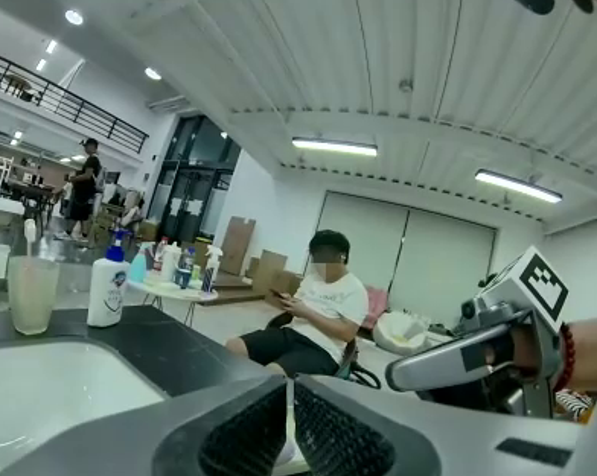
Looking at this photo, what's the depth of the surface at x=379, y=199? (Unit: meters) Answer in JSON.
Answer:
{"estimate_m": 4.42}
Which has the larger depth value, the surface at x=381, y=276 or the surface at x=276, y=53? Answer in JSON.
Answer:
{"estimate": "surface at x=381, y=276"}
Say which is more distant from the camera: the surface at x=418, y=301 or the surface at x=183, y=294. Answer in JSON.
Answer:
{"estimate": "surface at x=418, y=301"}
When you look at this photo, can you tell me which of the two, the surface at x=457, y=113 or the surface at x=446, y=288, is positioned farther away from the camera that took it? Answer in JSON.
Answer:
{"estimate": "surface at x=446, y=288"}
